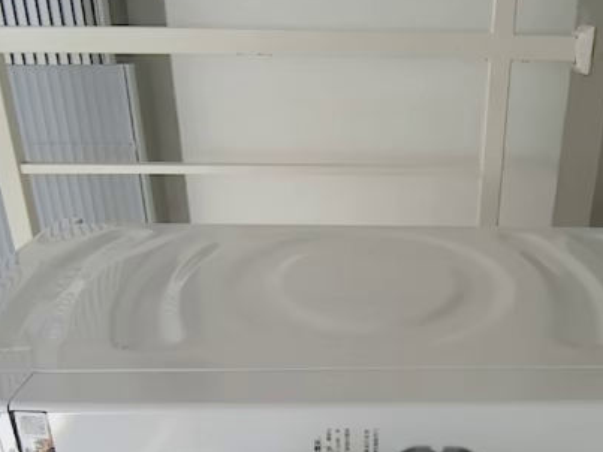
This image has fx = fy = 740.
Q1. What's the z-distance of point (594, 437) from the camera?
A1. The camera sees point (594, 437) at a depth of 17.9 inches.

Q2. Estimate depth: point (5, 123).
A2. From the lens, point (5, 123) is about 46.5 inches away.

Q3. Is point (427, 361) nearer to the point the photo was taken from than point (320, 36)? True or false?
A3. true

